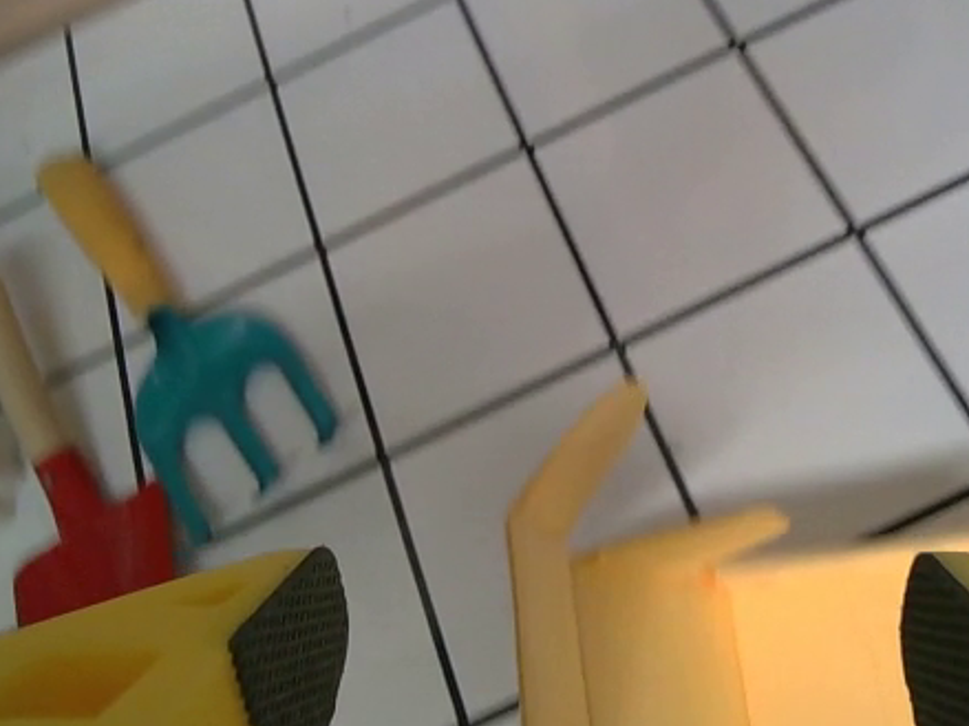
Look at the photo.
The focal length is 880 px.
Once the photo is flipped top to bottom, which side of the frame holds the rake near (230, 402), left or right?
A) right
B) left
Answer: B
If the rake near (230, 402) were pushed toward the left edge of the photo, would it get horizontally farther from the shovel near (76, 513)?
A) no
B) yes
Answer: A
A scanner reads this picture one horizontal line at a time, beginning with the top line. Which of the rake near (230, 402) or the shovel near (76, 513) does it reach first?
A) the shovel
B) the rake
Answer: B
